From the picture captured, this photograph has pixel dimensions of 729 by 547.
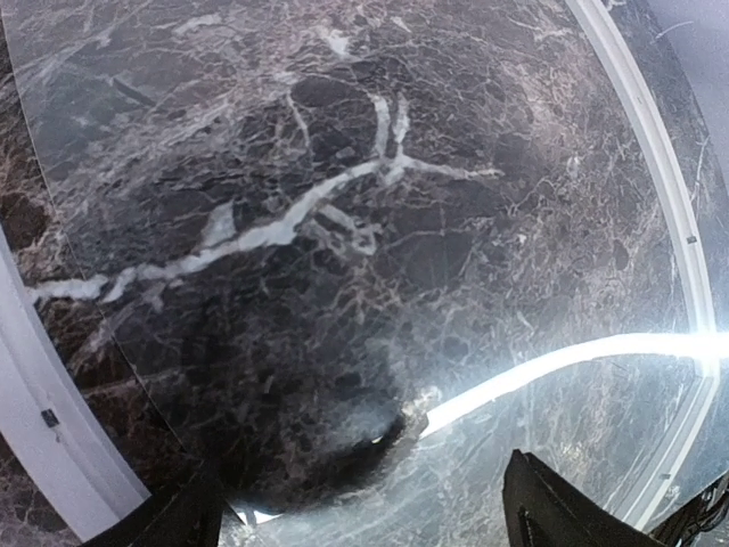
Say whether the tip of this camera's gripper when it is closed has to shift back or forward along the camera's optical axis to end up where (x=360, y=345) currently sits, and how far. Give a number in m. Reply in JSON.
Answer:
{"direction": "forward", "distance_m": 0.023}

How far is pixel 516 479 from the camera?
0.279 ft

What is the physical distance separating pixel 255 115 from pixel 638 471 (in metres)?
0.276

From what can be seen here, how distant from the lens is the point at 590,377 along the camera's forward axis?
0.157 metres

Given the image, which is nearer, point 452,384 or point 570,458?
point 452,384

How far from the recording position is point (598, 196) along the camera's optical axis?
16.6 cm

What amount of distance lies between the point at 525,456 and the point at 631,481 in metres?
0.175

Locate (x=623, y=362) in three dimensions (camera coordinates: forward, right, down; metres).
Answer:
(0.169, 0.141, 0.046)

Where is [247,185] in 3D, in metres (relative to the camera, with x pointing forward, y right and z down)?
(0.105, -0.030, -0.025)

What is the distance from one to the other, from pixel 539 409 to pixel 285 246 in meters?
0.120

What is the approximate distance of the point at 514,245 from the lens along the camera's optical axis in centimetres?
14.0

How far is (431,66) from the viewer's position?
132 mm

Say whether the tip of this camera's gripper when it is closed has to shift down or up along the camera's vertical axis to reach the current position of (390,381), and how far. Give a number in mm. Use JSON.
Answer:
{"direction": "up", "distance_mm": 21}

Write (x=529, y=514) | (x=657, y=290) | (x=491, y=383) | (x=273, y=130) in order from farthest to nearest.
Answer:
1. (x=657, y=290)
2. (x=491, y=383)
3. (x=273, y=130)
4. (x=529, y=514)

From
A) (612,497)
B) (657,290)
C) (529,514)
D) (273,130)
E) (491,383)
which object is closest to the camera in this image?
(529,514)

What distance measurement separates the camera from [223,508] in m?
0.095

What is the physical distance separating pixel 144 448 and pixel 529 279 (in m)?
0.144

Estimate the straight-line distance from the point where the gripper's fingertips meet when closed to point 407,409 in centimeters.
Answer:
3.3

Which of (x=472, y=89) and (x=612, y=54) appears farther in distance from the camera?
(x=612, y=54)

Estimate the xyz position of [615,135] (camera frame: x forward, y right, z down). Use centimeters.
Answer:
(18.0, 14.9, -8.0)

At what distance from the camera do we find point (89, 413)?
85 mm

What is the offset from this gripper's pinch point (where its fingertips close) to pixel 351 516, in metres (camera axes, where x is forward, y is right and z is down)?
(0.018, -0.004, 0.024)

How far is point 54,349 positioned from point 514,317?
15.1cm

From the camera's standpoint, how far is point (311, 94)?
113mm

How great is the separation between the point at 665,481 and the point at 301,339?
25.0 centimetres

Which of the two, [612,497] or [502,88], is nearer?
[502,88]

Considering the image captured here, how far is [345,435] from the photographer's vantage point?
112 mm
